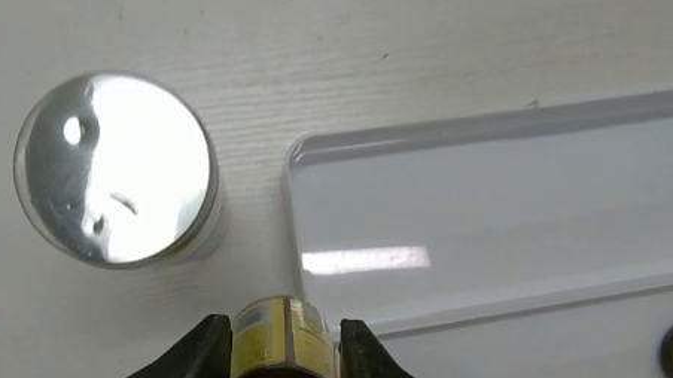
Planning a pinch grasp: is the silver-lidded jar located at (116, 179) narrower than the 12 cm finger gap? (yes/no)
yes
Which one's nearer, the silver-lidded jar located at (116, 179) or the shallow white tray?
silver-lidded jar
